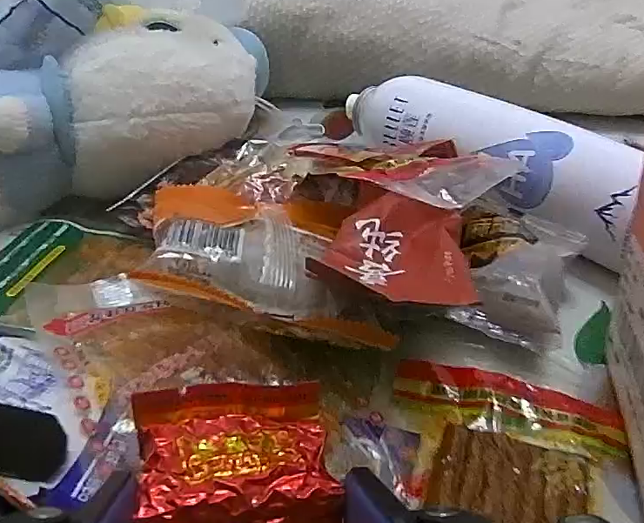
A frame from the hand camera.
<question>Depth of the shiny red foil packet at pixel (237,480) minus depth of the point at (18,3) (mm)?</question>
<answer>approx. -176mm</answer>
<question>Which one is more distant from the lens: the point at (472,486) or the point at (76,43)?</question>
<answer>the point at (76,43)</answer>
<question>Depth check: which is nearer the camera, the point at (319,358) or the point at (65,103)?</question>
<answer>the point at (319,358)</answer>
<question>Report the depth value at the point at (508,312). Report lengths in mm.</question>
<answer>approx. 241mm</answer>
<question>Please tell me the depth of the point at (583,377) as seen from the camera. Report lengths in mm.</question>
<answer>approx. 243mm</answer>
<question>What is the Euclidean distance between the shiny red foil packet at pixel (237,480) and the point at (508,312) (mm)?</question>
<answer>approx. 140mm</answer>
